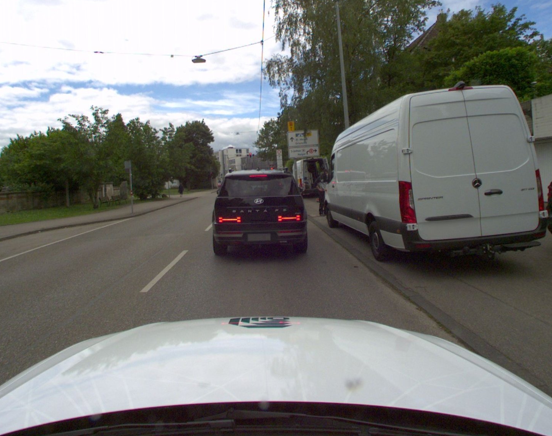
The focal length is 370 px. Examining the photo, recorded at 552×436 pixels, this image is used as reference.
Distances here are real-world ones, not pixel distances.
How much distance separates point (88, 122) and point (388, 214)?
909 inches

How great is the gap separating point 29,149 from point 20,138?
2405 millimetres

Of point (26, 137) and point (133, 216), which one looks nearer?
point (133, 216)

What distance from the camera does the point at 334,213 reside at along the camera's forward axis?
10131 mm

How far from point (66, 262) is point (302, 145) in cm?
1821

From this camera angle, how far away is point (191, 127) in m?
58.8

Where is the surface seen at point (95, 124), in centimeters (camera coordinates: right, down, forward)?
(-1123, -568, 2189)

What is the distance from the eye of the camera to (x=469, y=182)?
5161 millimetres

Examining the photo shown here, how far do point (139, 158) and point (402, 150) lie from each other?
99.4 ft

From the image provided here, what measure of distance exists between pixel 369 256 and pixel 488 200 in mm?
2353

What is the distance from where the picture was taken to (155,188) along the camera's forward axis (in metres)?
34.0

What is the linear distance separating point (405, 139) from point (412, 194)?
0.77 m

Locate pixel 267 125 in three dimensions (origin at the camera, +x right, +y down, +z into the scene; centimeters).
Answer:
(-165, -1540, 6096)

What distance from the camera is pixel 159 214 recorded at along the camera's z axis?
65.0 feet

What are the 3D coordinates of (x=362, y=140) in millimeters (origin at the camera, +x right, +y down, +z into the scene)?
(1604, -1449, 6971)

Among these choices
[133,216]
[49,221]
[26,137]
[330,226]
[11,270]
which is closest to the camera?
[11,270]

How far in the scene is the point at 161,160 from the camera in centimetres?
3309

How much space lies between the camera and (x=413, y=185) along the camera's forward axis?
5.20 metres

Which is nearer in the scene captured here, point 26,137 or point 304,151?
point 304,151

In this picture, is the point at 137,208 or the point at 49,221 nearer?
the point at 49,221

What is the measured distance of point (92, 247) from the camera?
9.30 metres

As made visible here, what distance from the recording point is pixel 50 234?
13.5 metres

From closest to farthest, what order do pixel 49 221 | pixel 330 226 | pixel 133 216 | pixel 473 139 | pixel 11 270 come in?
pixel 473 139
pixel 11 270
pixel 330 226
pixel 49 221
pixel 133 216
